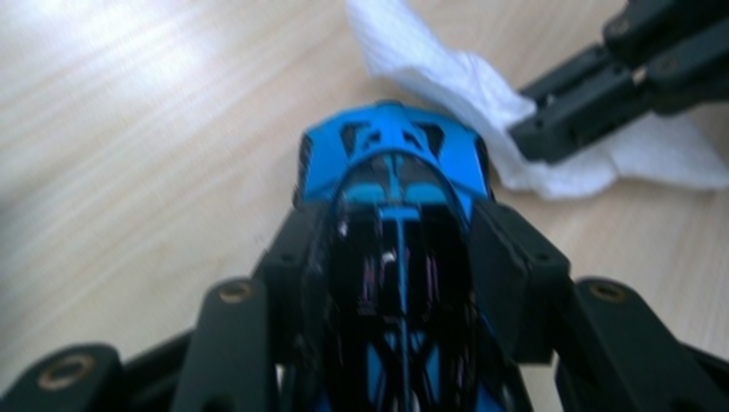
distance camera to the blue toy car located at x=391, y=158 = 11.8cm.
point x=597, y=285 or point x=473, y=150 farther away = Point x=473, y=150.
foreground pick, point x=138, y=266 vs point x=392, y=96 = Point x=138, y=266.
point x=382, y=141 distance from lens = 12.3cm.
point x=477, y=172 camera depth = 11.4cm.
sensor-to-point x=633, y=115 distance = 11.8cm.
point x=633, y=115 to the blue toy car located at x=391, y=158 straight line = 7.9cm.
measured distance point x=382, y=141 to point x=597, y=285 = 7.6cm.
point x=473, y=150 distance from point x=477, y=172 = 1.1cm.
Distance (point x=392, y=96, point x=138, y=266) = 12.7cm.
